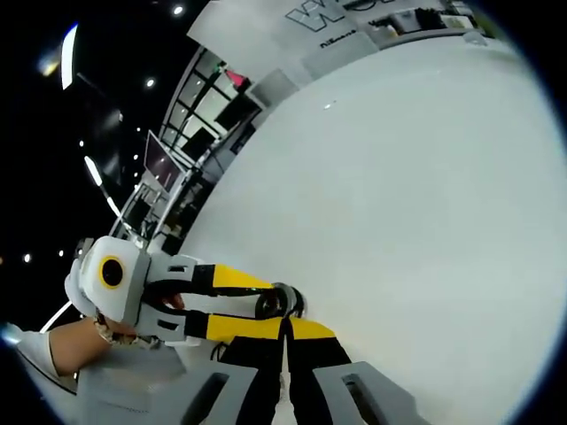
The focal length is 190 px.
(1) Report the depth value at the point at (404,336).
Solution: Approximately 79 mm.
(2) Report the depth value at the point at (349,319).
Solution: Approximately 110 mm.
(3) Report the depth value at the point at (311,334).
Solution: Approximately 81 mm.
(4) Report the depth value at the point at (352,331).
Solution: Approximately 104 mm.
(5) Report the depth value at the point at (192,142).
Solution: Approximately 2334 mm.
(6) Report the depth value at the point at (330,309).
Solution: Approximately 125 mm.
